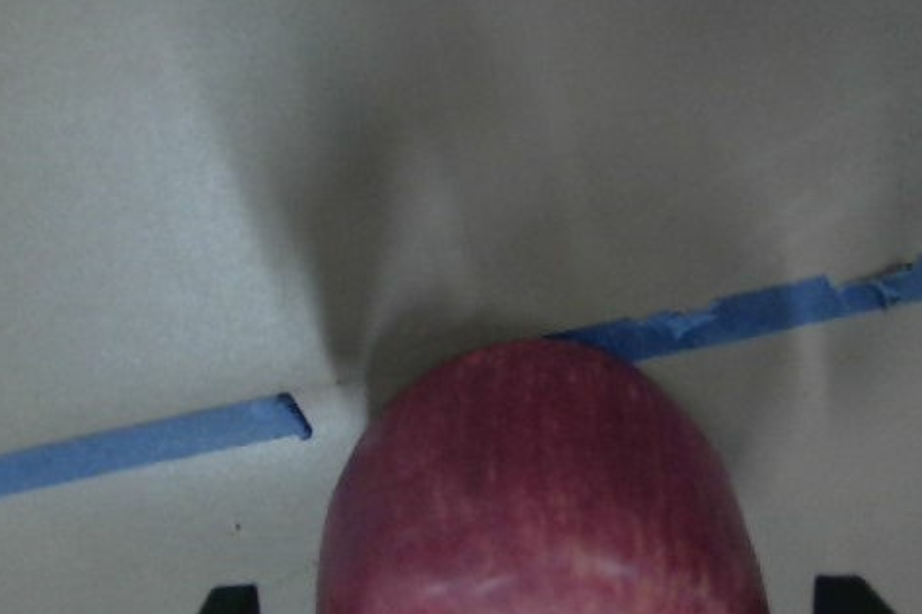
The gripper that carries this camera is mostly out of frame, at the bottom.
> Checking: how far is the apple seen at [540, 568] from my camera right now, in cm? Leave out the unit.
11.7
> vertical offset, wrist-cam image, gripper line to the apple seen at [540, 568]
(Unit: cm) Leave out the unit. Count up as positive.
2.5
